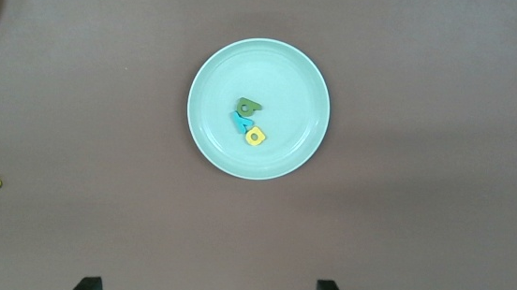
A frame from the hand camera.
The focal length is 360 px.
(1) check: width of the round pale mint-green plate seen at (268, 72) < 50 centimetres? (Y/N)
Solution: Y
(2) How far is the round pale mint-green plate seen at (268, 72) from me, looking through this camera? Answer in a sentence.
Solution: The picture puts the round pale mint-green plate seen at (268, 72) at a depth of 51.3 centimetres.
